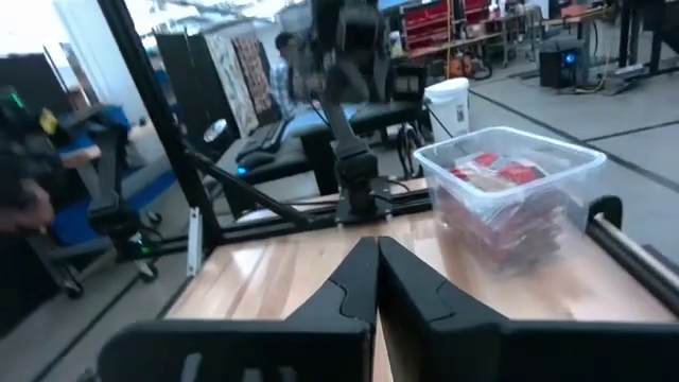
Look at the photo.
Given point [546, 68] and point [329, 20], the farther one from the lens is point [546, 68].
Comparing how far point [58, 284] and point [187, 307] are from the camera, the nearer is point [187, 307].
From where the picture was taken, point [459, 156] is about 0.708 meters away.
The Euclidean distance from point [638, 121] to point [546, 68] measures 1.645 meters.
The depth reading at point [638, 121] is 3.041 meters.
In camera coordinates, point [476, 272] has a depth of 0.551 meters.
